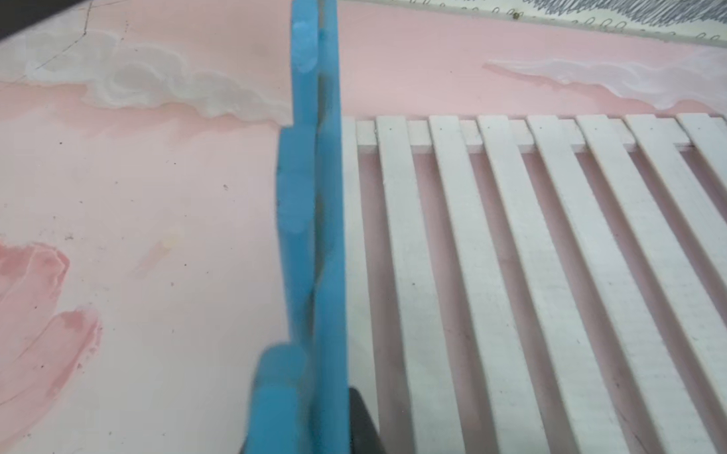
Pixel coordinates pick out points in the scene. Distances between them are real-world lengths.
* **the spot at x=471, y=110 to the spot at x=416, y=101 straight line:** 39 mm
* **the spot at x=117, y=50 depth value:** 328 mm
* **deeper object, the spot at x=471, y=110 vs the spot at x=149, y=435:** the spot at x=471, y=110
